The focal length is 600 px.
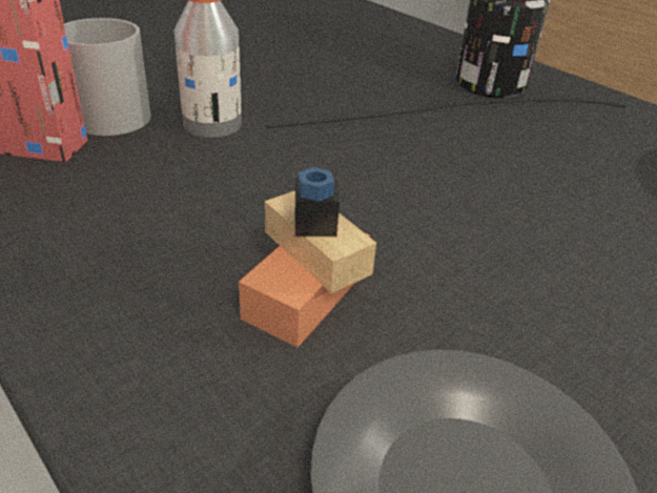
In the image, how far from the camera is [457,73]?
0.705 m

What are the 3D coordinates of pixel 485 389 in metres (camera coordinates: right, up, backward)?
(0.087, -0.079, -0.336)

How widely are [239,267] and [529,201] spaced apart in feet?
0.848

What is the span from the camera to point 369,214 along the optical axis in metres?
0.487

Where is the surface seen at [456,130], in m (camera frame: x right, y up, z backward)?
(0.132, 0.119, -0.617)

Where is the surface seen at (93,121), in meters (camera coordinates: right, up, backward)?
(-0.219, 0.116, -0.559)

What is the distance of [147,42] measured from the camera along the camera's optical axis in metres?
0.767

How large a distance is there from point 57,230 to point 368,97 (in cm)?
36.6

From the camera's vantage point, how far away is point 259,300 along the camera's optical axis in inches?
14.42

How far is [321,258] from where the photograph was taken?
0.359 m

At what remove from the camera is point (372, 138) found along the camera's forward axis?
59.3cm

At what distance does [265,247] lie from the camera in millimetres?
446

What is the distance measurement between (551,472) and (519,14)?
1.598ft

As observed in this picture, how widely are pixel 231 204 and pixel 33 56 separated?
0.191 metres

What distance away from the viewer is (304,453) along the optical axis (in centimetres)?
31.3

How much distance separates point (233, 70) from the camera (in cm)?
55.1
